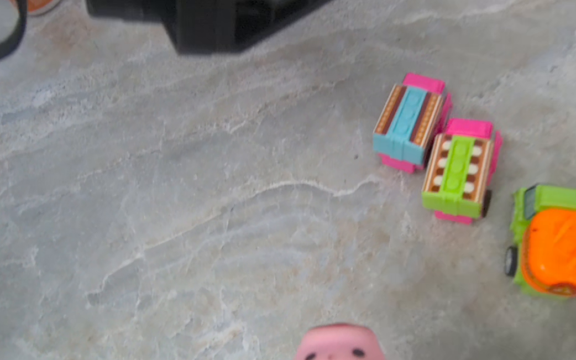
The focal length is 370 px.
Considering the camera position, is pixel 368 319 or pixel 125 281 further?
pixel 125 281

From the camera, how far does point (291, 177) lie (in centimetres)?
21.1

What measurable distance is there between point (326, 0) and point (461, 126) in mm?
82

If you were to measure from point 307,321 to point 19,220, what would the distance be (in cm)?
19.3

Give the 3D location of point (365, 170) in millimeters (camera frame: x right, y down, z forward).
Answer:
(42, -4, 199)

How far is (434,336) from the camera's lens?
15.4cm

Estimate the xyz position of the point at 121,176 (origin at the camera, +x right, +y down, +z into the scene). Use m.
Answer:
(-0.099, 0.000, 0.247)

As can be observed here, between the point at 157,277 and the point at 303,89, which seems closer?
the point at 157,277

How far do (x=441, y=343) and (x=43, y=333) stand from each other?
0.679 ft

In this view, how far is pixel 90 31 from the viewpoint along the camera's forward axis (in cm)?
31.7

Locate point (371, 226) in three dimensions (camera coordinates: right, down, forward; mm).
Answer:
(43, 23, 185)

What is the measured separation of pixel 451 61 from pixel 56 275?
25.4cm

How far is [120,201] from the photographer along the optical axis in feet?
0.784

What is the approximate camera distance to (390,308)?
0.165m

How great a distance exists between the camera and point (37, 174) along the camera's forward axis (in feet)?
0.881

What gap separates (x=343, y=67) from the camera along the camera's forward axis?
9.22 inches

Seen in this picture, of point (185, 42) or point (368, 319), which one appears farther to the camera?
point (368, 319)

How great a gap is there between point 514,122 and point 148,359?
0.220 meters

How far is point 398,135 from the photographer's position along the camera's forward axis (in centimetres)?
16.4

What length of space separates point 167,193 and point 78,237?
5.7cm

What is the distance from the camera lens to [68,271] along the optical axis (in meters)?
0.228

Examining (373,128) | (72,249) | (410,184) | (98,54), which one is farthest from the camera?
(98,54)

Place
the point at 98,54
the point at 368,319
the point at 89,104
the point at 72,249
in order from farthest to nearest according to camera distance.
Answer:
the point at 98,54
the point at 89,104
the point at 72,249
the point at 368,319
